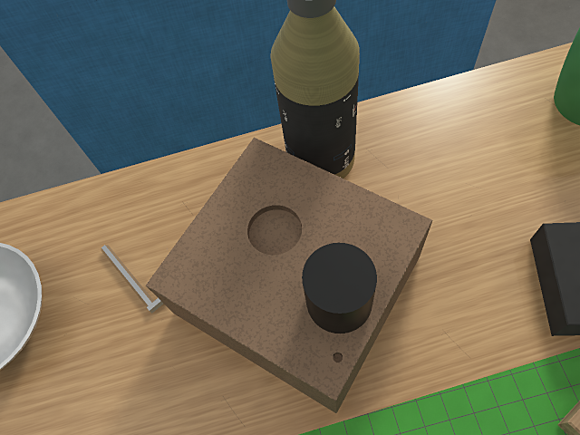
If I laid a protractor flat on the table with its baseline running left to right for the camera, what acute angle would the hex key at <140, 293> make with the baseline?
48°.
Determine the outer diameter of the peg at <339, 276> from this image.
4.3 cm.
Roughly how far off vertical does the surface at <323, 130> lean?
0°.
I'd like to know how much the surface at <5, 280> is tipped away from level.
29°.
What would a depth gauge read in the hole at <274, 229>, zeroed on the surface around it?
0.7 cm.
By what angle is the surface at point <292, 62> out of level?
65°.
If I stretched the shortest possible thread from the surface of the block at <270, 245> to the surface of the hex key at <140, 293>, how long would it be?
0.6 cm.
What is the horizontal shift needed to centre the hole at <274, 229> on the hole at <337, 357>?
9.8 cm.
